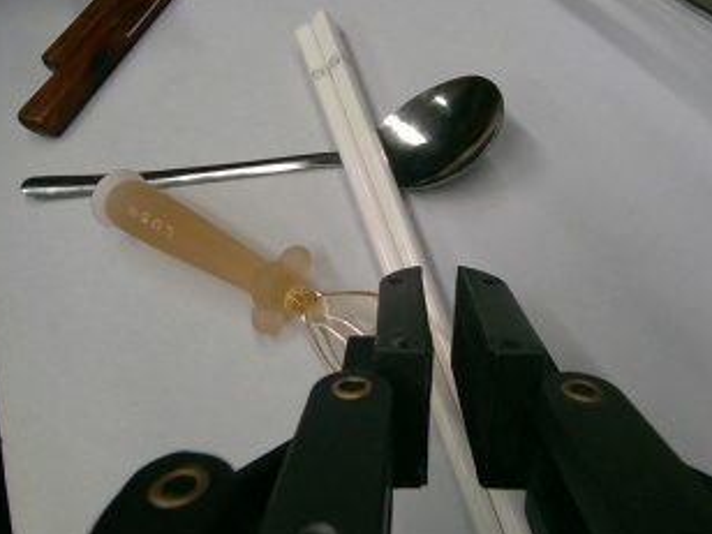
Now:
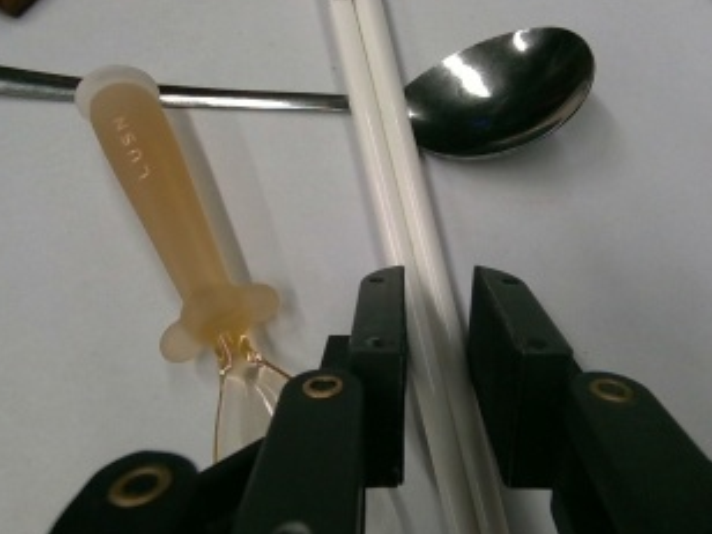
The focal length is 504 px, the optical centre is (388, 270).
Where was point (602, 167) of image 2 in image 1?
[531, 175]
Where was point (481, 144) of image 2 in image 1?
[431, 172]
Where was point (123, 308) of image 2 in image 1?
[169, 344]
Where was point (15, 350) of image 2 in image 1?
[87, 390]
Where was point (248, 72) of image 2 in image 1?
[245, 149]
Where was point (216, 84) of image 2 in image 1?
[220, 161]
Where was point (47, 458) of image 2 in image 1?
[123, 469]
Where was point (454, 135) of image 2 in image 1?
[410, 169]
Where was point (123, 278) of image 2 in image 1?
[166, 321]
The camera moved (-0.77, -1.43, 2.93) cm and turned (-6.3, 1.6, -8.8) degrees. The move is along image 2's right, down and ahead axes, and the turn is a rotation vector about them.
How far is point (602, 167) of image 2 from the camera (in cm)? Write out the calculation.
Same point in image 1: (531, 175)
Lens distortion: small
Corrected for the turn = (531, 175) rotated by (6.3, -1.6, 8.8) degrees = (537, 140)
Disparity in x = 537 - 602 = -65 px
Pixels from centre = 537 - 388 = 149 px
Depth = (focal length · move right - pixels from centre · move ahead) / disparity = (504 · (-0.77) - 149 · 2.93) / (-65) = (-388.08 - 436.57) / (-65) = -824.65 / (-65) = 12.7 cm
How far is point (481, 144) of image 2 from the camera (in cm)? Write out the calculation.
Same point in image 1: (431, 172)
Lens distortion: small
Corrected for the turn = (431, 172) rotated by (6.3, -1.6, 8.8) degrees = (437, 120)
Disparity in x = 437 - 481 = -44 px
Pixels from centre = 437 - 388 = 49 px
Depth = (focal length · move right - pixels from centre · move ahead) / disparity = (504 · (-0.77) - 49 · 2.93) / (-44) = (-388.08 - 143.57) / (-44) = -531.65 / (-44) = 12.1 cm
